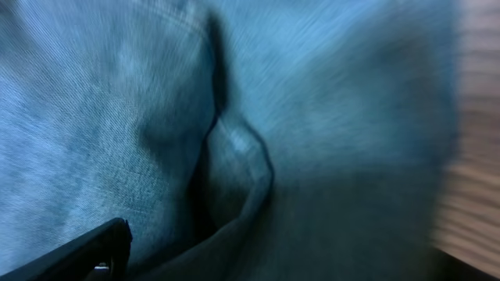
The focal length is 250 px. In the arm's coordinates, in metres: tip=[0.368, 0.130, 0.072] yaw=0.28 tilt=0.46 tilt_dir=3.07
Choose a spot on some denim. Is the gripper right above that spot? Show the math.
Denim: pixel (240, 121)
Going straight down, the gripper lands at: (292, 173)
Error right in the picture ≈ -0.036 m
Error up in the picture ≈ 0.027 m
Picture right, in the arm's axes = (cos(yaw), sin(yaw)) = (cos(0.28), sin(0.28)) = (0.961, 0.276)
Picture up, in the arm's axes = (-sin(yaw), cos(yaw)) = (-0.276, 0.961)
Move = error right × picture right + error up × picture up = -0.036 × (0.961, 0.276) + 0.027 × (-0.276, 0.961) = (-0.042, 0.016) m
Target = tip + move = (0.368, 0.130) + (-0.042, 0.016) = (0.326, 0.146) m
Distance to move = √((-0.042)² + 0.016²) = 0.045 m
Lined up (within 0.02 m)? 0.045 ≥ 0.02, so no
